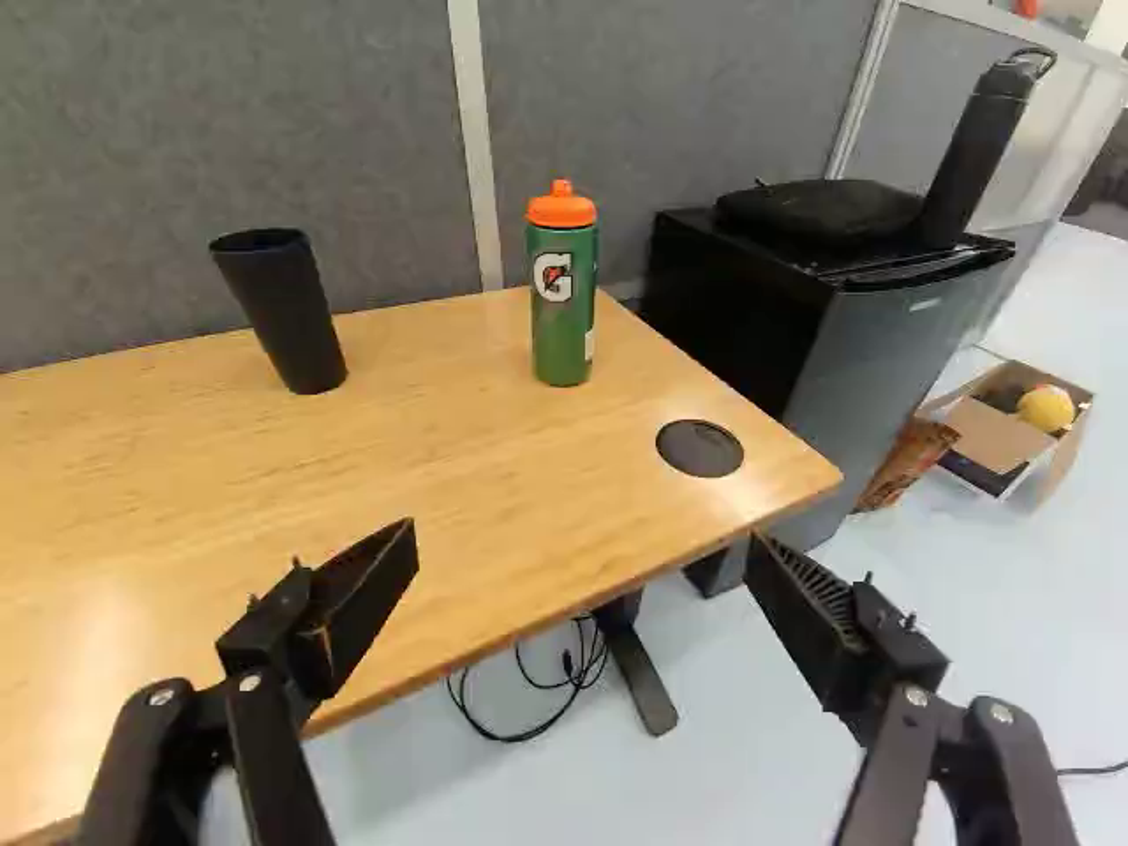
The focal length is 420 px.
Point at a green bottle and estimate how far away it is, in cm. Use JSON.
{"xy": [561, 237], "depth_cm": 41.5}
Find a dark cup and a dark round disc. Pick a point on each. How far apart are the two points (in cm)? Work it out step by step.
Dark cup: pixel (268, 265), depth ≈ 39.8 cm
Dark round disc: pixel (698, 448), depth ≈ 44.2 cm
Difference in the image plane ≈ 46.1 cm
Depth difference = 44.2 - 39.8 = 4.4 cm
Total distance = √(difference in the image plane² + depth difference²) = √(46.1² + 4.4²) = 46.3 cm
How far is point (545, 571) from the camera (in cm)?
32.6
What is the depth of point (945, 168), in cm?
62.4
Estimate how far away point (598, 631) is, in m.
0.96
